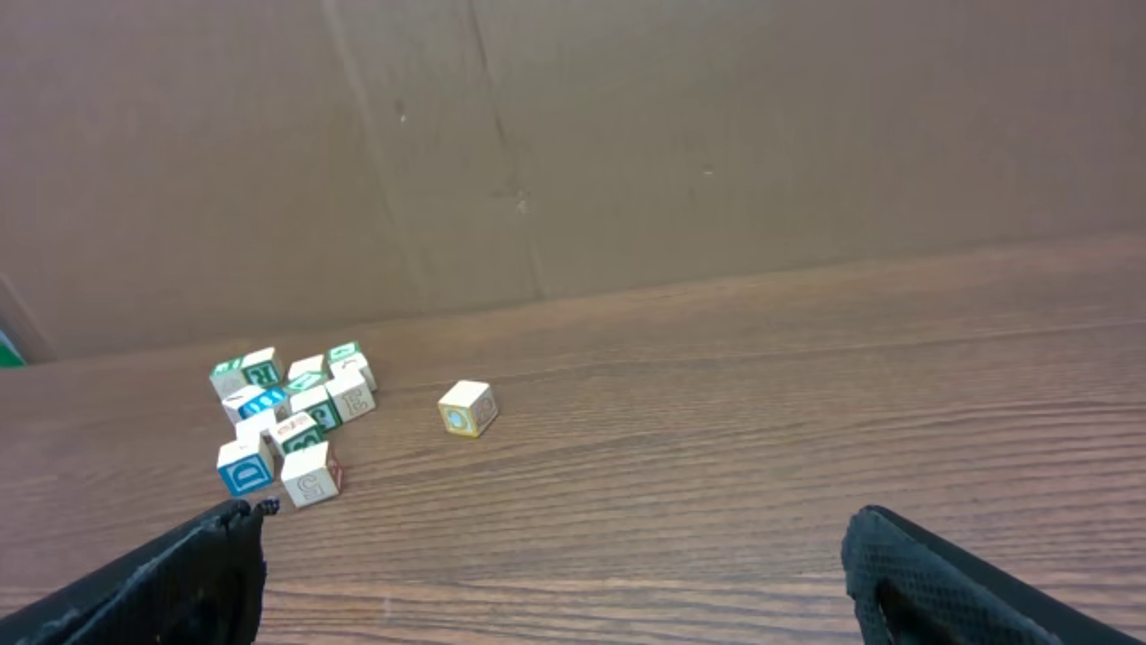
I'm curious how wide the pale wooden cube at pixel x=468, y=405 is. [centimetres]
It's about 4.4cm across.
